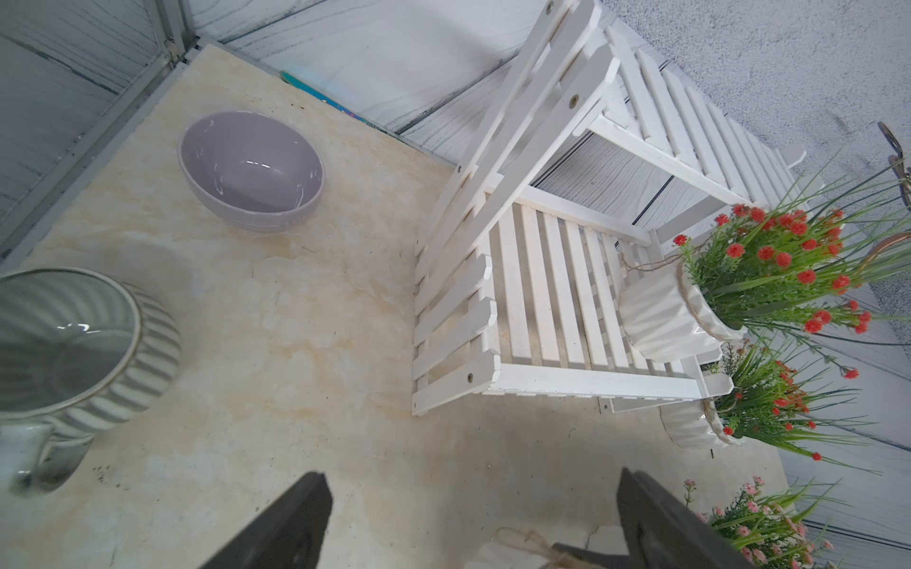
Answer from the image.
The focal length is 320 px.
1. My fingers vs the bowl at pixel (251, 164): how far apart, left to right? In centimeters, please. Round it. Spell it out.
left by twenty-two centimetres
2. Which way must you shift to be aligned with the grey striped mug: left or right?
left
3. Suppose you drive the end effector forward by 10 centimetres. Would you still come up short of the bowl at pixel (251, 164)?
yes
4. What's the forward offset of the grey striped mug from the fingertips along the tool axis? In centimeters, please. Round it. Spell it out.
fourteen centimetres
